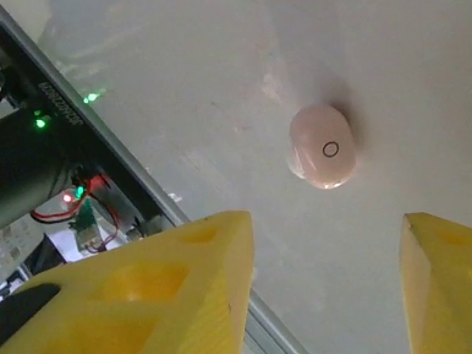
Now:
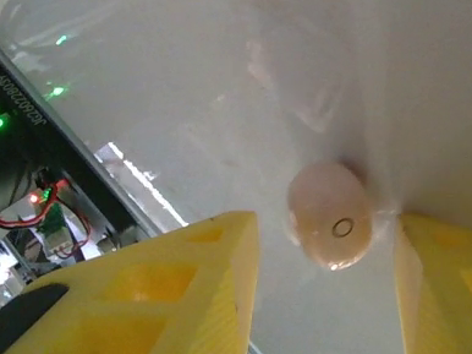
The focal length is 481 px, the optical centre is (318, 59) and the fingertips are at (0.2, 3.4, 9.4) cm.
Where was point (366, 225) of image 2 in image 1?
[350, 153]
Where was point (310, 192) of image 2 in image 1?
[305, 125]
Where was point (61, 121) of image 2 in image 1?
[98, 121]
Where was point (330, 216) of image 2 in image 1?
[320, 139]
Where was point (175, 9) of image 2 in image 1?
out of view
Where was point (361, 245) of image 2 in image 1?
[346, 168]
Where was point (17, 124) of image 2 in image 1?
[57, 124]
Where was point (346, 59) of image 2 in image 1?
[330, 17]
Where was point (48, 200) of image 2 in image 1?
[81, 196]
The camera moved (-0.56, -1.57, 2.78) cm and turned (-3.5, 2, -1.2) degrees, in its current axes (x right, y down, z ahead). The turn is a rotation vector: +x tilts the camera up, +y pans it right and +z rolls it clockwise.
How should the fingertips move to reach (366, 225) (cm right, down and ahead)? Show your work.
Same point in image 1: (350, 153)
Lens distortion: small
With the camera's turn undone = (350, 153) rotated by (3.5, -2, 1.2) degrees = (331, 123)
Parallax in y = 123 - 225 = -102 px
Pixels from centre = 123 - 59 = 64 px
Depth = (focal length * move down - pixels from centre * move ahead) / parallax = (481 * (-1.57) - 64 * 2.78) / (-102) = (-755.17 - 177.92) / (-102) = -933.09 / (-102) = 9.1 cm
Right of the camera = (x - centre x) * depth / focal length = (366 - 318) * 9.1 / 481 = 0.9 cm
Down from the camera = (y - centre y) * depth / focal length = (225 - 59) * 9.1 / 481 = 3.1 cm
From the fingertips = (right, down, depth) - fingertips = (0.9, 3.1, 9.1) - (0.2, 3.4, 9.4) = (0.7, -0.3, -0.3) cm
Between the fingers? yes
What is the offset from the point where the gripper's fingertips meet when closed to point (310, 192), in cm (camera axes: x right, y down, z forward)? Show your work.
Same point in image 1: (305, 125)
Lens distortion: small
With the camera's turn undone = (305, 125) rotated by (3.5, -2, 1.2) degrees = (287, 95)
Parallax in y = 95 - 192 = -97 px
Pixels from centre = 95 - 59 = 36 px
Depth = (focal length * move down - pixels from centre * move ahead) / parallax = (481 * (-1.57) - 36 * 2.78) / (-97) = (-755.17 - 100.08) / (-97) = -855.25 / (-97) = 8.8 cm
Right of the camera = (x - centre x) * depth / focal length = (310 - 318) * 8.8 / 481 = -0.1 cm
Down from the camera = (y - centre y) * depth / focal length = (192 - 59) * 8.8 / 481 = 2.4 cm
From the fingertips = (right, down, depth) - fingertips = (-0.1, 2.4, 8.8) - (0.2, 3.4, 9.4) = (-0.3, -1.0, -0.6) cm
Between the fingers? maybe
